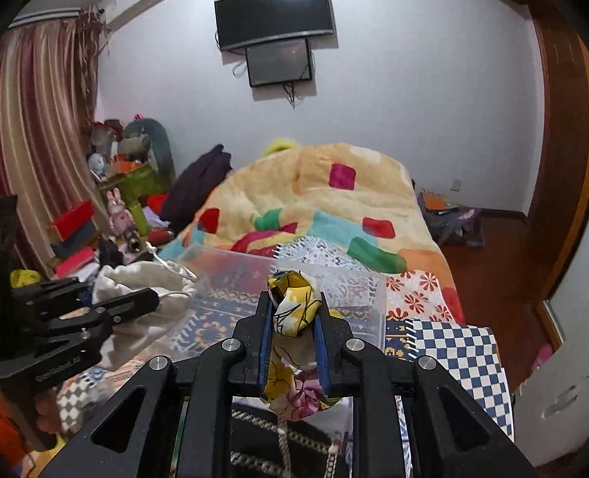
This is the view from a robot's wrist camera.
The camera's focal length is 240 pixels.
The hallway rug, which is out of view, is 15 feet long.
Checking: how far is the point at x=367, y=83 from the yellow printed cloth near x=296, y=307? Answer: 153.9cm.
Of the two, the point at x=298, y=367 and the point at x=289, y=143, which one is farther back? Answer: The point at x=289, y=143.
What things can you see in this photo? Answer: Robot grippers, cloths, a clear plastic bin, a bed, a curtain, wall-mounted screens, a stuffed toy and a door.
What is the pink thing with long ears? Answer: A stuffed toy rabbit.
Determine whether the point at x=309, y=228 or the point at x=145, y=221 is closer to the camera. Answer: The point at x=309, y=228.
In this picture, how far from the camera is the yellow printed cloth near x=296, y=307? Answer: 10.2cm.
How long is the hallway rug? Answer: The hallway rug is 15 feet long.
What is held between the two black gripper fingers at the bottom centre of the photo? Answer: It is a bunched-up piece of patterned cloth.
